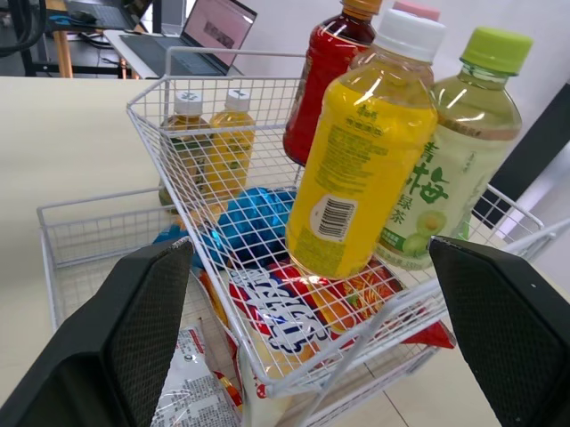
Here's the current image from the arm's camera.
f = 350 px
### Camera-to-pixel (356, 342) range?
14.2 cm

### What distance separates pixel (206, 258) from the camera?
18.6 cm

### Distance of pixel (532, 293) relative to pixel (515, 123)?
15.8 cm

### I'd like the distance from the camera to pixel (342, 20).
26.5 cm

### Is the separation between pixel (532, 293) and the camera under 3.6 cm?
no

### How far off is pixel (515, 123) from whoever took this picture?
18.8 cm

### Out of pixel (313, 308) and pixel (222, 39), which is closer in?
pixel (313, 308)

### Estimate, in the real 3D scene, the distance from pixel (342, 20) to pixel (356, 342).
23.6 cm

